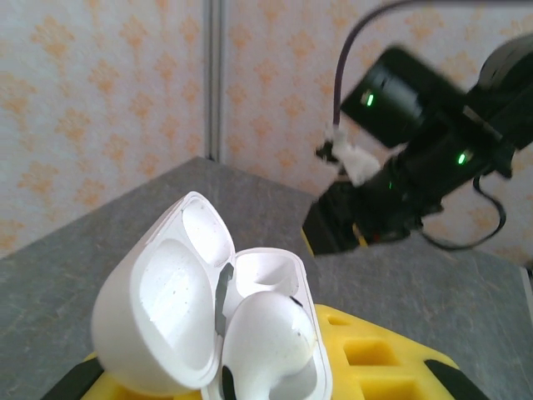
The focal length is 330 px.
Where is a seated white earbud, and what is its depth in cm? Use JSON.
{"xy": [271, 337], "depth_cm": 5.3}
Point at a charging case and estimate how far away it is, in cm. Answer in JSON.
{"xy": [165, 306], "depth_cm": 5.6}
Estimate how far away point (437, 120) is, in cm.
24.5
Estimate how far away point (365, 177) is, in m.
0.334
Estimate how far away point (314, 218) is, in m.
0.342
